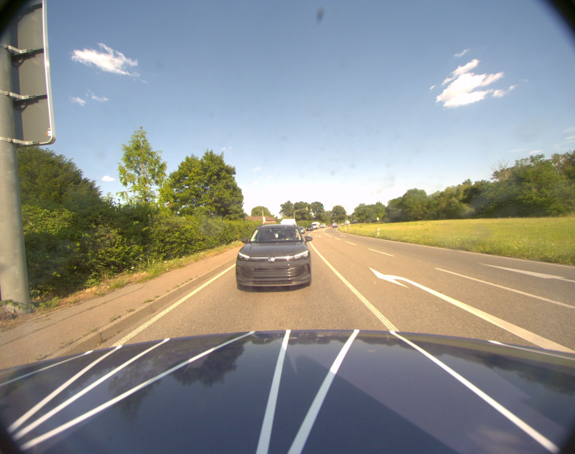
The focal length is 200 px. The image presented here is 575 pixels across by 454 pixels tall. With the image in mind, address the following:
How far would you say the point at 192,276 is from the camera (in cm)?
658

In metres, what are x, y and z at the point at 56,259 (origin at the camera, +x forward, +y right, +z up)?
(4.64, -5.33, -0.68)

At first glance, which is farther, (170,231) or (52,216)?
(170,231)

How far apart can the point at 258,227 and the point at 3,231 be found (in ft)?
80.1

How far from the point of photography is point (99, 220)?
5.88m

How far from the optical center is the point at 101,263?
560 centimetres

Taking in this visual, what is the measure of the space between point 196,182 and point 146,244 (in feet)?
51.3

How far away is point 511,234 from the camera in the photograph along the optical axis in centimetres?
1417

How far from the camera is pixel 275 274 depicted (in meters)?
4.24

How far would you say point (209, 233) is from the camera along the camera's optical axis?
1344 centimetres

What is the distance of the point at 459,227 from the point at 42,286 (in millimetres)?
30585

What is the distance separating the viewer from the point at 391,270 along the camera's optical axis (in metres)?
7.08

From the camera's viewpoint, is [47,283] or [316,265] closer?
[47,283]

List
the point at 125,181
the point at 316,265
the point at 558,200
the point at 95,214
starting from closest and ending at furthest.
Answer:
the point at 95,214
the point at 316,265
the point at 125,181
the point at 558,200

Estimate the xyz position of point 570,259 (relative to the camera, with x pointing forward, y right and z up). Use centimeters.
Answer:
(648, 903, -96)

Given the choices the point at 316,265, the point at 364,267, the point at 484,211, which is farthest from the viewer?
the point at 484,211

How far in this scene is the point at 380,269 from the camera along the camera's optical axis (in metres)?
7.21

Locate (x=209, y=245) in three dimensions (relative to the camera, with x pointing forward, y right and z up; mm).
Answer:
(12425, -4854, -1018)

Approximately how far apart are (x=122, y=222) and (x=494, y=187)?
87.8 meters

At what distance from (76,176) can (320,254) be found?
1611 cm

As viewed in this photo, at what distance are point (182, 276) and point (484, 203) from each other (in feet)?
285

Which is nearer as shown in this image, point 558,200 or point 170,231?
point 170,231

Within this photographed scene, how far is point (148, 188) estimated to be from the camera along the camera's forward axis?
1421 centimetres
